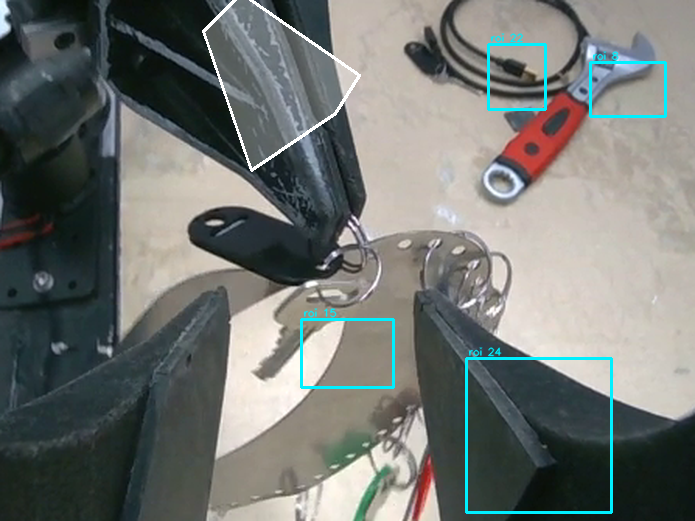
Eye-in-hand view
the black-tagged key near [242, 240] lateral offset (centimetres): 2 to the left
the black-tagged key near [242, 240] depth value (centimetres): 19
